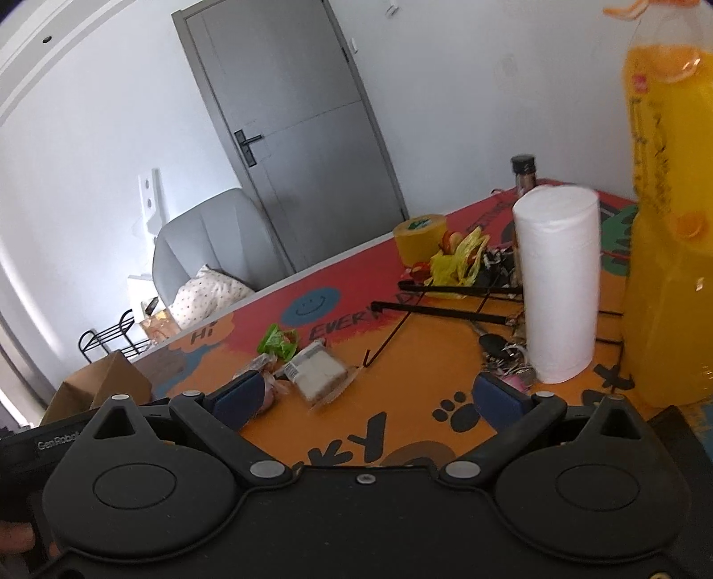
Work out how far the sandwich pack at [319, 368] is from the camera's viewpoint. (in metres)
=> 0.319 metres
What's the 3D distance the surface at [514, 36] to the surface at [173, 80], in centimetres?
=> 182.2 centimetres
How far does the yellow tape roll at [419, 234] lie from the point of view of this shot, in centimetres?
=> 43.4 centimetres
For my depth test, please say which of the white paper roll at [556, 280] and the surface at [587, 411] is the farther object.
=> the white paper roll at [556, 280]
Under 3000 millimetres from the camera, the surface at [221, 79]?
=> yes
